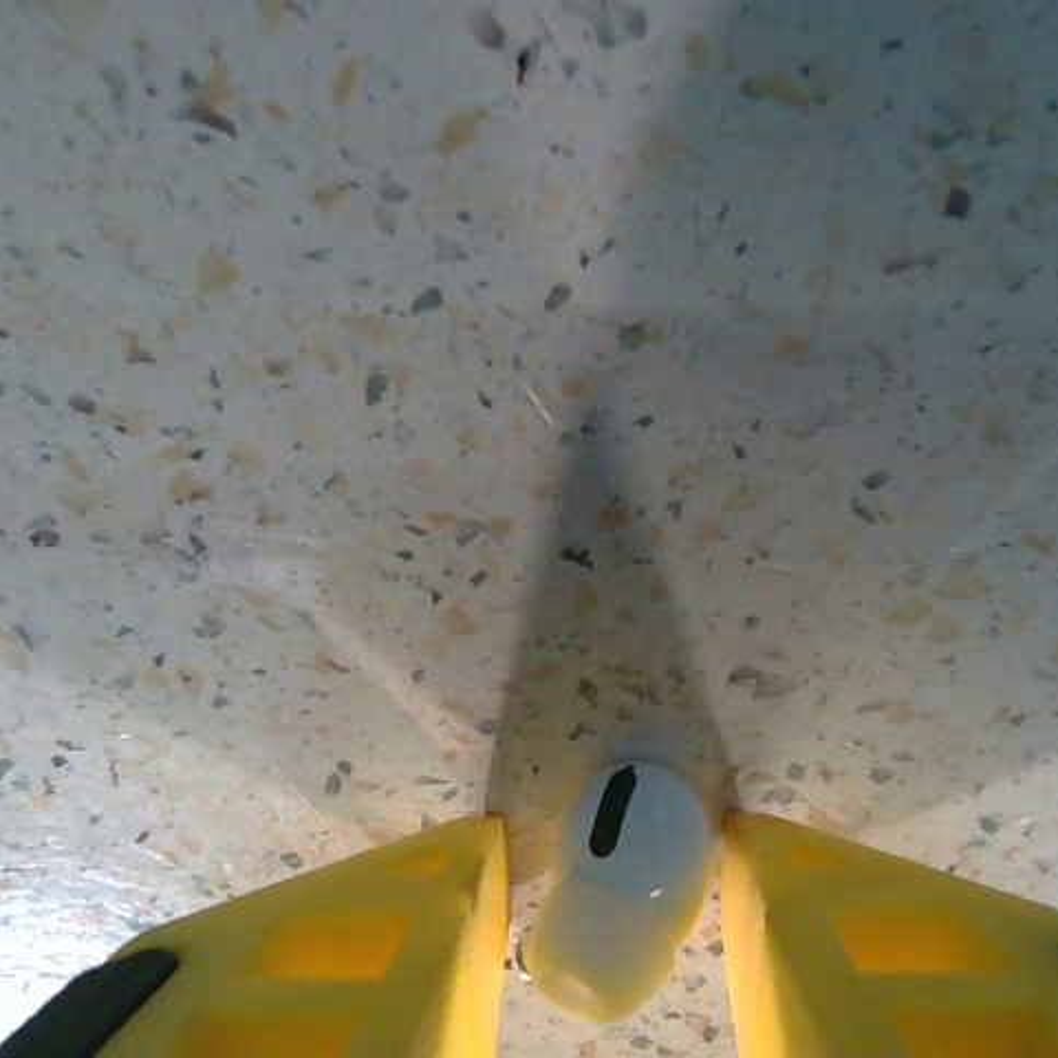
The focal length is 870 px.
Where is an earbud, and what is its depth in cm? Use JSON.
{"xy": [620, 913], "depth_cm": 8.1}
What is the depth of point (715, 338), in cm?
6.7
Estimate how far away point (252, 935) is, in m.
0.066
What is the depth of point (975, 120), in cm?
6.0
